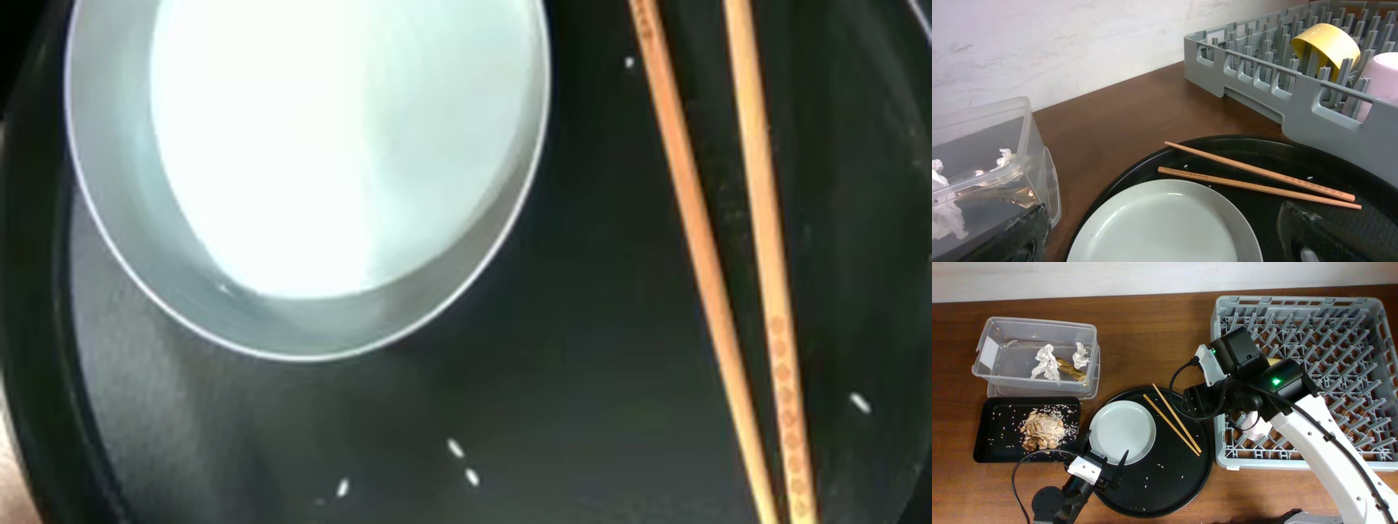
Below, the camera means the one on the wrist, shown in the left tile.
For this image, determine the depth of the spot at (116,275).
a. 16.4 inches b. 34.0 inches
a
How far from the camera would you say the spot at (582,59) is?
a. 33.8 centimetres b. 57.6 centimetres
a
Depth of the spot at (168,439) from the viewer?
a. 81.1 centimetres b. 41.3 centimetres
b
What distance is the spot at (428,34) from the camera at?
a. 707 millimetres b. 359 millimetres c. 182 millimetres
b
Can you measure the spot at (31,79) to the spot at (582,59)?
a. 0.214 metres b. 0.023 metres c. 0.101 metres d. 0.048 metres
a
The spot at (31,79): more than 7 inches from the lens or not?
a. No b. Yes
b
